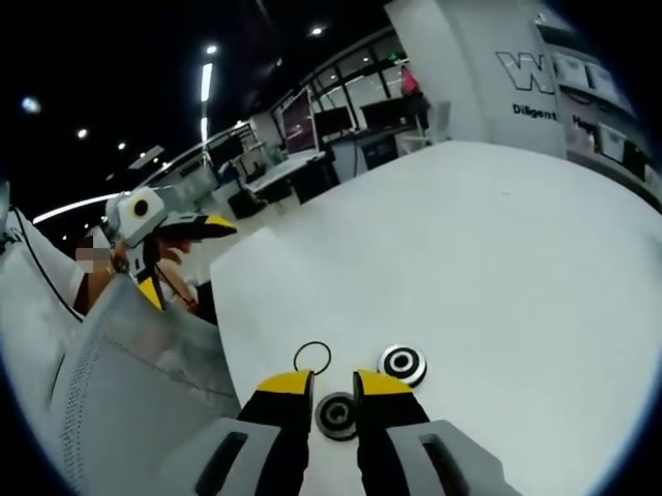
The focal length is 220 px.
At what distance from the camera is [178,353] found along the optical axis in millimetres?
232

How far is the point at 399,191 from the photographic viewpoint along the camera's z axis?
0.497 metres

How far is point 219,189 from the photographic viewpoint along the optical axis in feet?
10.222

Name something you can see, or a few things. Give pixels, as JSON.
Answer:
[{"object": "ring", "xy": [312, 357]}]

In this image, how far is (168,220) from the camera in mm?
241

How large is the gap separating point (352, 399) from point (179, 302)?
0.829 m

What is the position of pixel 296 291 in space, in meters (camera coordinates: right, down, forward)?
(-0.056, 0.041, 0.319)

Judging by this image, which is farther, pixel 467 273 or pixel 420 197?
pixel 420 197

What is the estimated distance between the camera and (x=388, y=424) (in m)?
0.059

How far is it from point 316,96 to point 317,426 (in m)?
5.063

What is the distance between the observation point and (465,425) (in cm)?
11.5

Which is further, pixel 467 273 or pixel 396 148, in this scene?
pixel 396 148

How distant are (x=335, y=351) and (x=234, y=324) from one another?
0.175 meters

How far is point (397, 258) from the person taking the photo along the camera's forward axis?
305 mm

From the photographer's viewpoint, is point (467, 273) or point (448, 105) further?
point (448, 105)

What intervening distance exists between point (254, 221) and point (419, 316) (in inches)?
124.76

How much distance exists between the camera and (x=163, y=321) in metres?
0.234

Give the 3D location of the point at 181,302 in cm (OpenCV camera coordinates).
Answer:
(-60.2, 15.1, 70.5)
